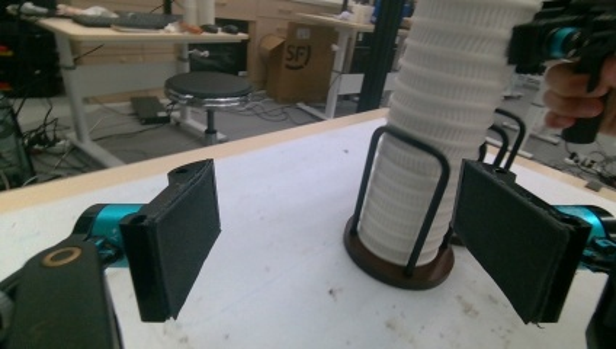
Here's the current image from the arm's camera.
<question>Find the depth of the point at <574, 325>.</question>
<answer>26.5 centimetres</answer>
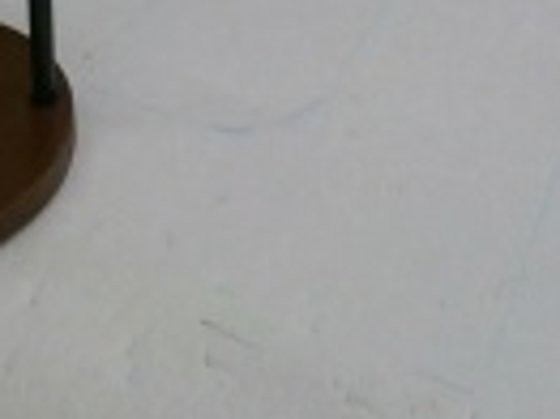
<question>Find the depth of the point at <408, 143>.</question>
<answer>28.1 centimetres</answer>
